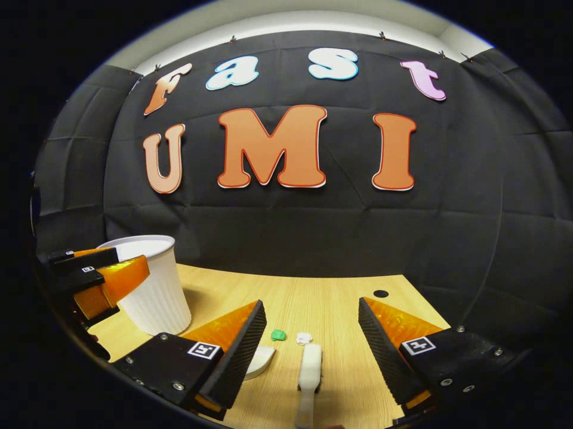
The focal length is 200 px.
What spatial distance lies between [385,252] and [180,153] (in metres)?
0.86

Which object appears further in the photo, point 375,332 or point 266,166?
point 266,166

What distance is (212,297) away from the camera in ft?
1.71

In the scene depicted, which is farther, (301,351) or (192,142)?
(192,142)

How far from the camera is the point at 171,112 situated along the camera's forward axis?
59.4 cm

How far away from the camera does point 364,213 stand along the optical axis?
57.1 cm

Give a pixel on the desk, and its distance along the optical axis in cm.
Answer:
[329, 297], 48.9 cm

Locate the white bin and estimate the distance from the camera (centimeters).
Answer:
(152,286), 29.3 centimeters

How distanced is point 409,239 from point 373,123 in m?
0.47

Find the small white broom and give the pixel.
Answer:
(307, 372)

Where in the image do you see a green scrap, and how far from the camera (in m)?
[278, 335], 0.331 m

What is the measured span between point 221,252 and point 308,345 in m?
0.51

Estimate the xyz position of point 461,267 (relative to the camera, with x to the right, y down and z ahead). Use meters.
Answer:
(0.719, 0.249, 0.514)

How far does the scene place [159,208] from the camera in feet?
2.27

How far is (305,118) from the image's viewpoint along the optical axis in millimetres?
534

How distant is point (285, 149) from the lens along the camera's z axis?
563 millimetres

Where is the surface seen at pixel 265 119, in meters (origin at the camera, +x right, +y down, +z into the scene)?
(-0.076, -0.357, 0.560)

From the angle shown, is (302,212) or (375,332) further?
(302,212)

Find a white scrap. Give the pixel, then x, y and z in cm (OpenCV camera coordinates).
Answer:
[303, 338], at (2.7, 29.1, 31.5)

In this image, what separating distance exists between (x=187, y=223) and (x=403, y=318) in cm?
75.3

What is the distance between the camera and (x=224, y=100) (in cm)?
57.3

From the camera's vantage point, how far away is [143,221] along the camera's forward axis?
725 mm
